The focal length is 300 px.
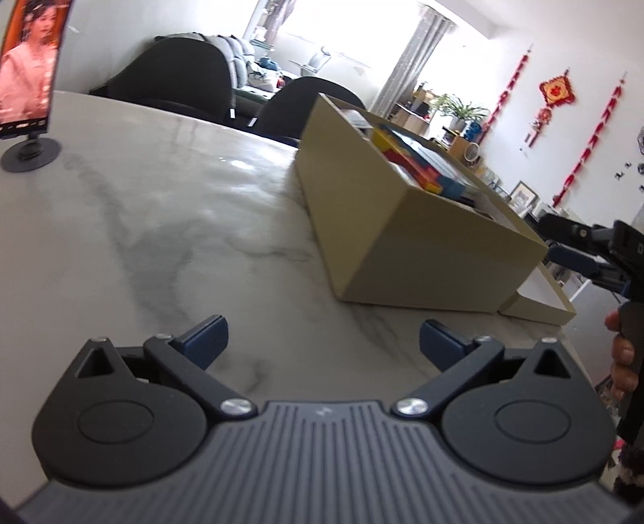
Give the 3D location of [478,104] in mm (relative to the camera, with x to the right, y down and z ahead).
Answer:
(1887, -1797, 3043)

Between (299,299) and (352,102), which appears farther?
(352,102)

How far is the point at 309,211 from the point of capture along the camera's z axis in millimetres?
349

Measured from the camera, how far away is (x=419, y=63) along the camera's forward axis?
13.004ft

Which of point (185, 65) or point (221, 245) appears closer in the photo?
point (221, 245)

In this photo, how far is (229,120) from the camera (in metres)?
0.843

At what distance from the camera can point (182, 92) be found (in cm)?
91.9

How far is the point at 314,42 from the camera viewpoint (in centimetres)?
377.8

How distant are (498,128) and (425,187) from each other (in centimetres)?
323.5

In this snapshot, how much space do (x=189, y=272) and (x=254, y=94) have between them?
112.2 centimetres

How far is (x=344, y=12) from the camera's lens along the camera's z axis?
3468 millimetres

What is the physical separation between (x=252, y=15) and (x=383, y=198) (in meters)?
3.817

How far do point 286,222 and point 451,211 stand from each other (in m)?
0.169

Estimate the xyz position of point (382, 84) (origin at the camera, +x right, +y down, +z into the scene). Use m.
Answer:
(0.911, -2.678, 4.271)

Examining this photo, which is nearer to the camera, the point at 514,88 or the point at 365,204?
the point at 365,204

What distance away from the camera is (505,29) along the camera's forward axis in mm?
2572

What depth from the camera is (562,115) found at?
1912 mm

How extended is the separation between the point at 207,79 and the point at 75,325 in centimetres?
105.8

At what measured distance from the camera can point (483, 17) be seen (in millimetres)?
2670

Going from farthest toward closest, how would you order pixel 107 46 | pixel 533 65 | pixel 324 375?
pixel 533 65
pixel 107 46
pixel 324 375

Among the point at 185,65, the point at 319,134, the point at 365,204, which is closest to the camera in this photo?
the point at 365,204

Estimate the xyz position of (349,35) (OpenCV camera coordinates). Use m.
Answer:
(0.364, -3.282, 3.735)

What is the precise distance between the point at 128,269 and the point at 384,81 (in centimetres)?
500.6
